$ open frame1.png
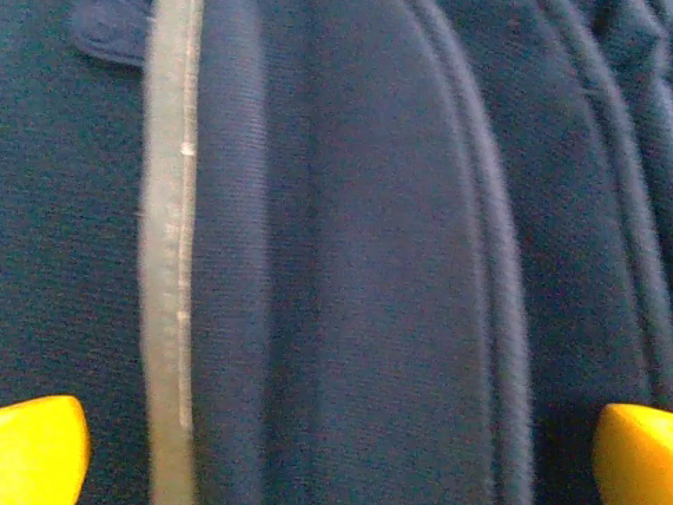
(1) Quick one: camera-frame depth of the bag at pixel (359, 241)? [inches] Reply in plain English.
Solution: Around 3.8 inches.
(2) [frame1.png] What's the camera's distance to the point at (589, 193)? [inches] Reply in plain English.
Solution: Looks like 3.8 inches.
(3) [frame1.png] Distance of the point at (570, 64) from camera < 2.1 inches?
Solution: no
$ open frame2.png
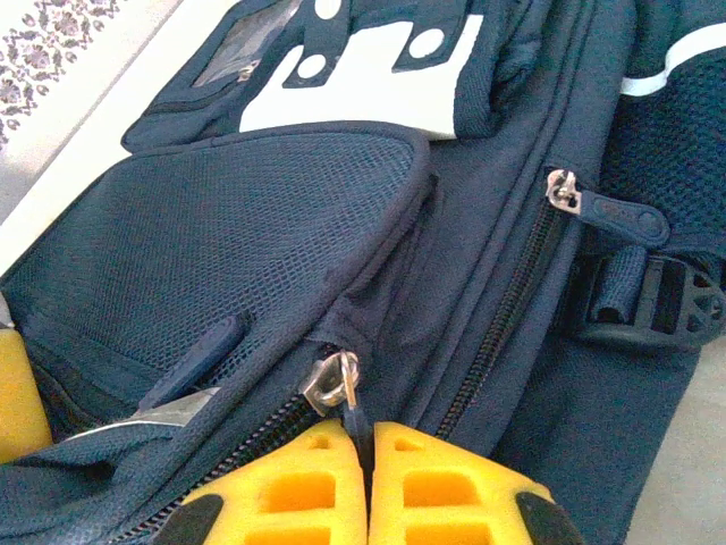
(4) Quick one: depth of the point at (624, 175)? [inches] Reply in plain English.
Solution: 6.4 inches or so.
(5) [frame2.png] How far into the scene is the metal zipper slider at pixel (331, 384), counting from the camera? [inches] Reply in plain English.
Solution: That's 3.5 inches.
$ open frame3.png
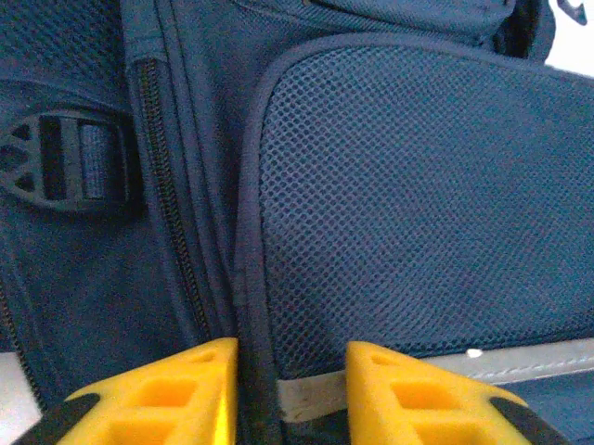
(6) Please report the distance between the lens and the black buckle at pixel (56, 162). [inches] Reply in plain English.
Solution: Somewhere near 4.2 inches.
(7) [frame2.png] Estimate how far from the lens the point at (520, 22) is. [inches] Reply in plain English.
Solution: The depth is 6.1 inches.
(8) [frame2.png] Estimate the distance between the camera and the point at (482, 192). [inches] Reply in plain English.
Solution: Roughly 5.3 inches.
